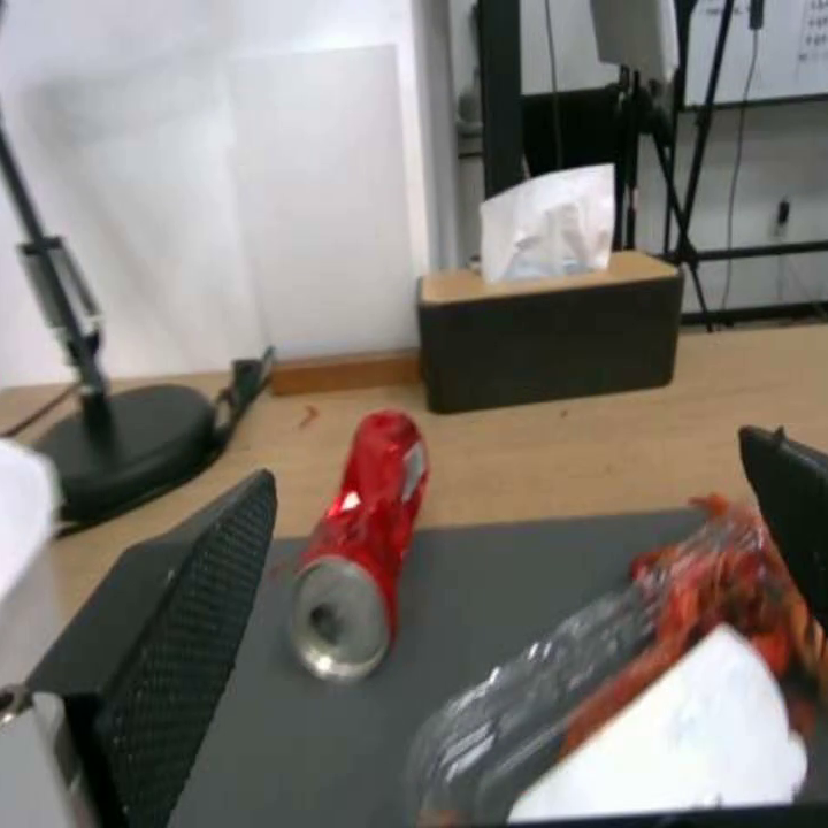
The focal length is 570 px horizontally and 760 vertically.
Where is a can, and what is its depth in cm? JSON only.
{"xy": [352, 561], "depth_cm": 27.2}
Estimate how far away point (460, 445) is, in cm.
45.9
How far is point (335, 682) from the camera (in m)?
0.29
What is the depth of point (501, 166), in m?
0.68
